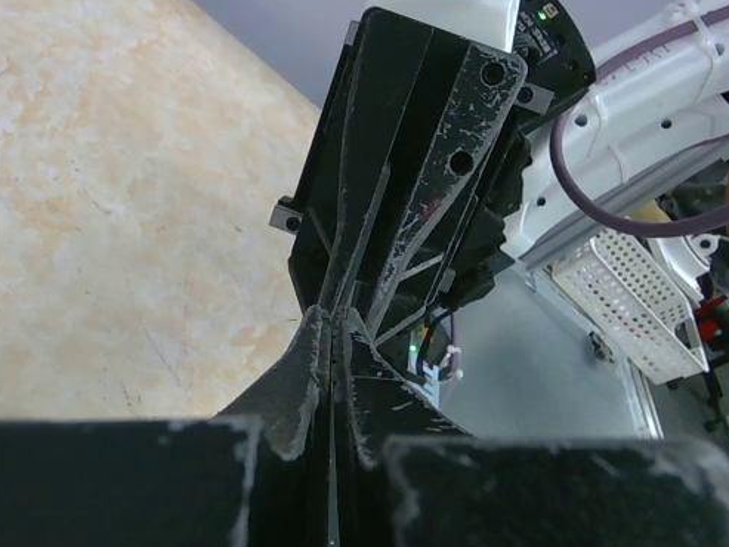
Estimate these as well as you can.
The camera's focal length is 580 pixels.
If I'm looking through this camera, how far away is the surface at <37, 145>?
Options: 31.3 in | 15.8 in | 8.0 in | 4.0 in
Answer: 15.8 in
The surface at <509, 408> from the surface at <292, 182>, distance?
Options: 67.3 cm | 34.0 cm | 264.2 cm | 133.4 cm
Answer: 34.0 cm
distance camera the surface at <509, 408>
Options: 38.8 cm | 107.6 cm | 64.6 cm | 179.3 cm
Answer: 64.6 cm
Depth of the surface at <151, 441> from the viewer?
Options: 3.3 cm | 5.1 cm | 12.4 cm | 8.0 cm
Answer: 3.3 cm
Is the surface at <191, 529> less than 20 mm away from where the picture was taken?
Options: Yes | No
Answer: No
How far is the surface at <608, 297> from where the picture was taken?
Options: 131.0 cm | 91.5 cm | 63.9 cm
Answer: 91.5 cm
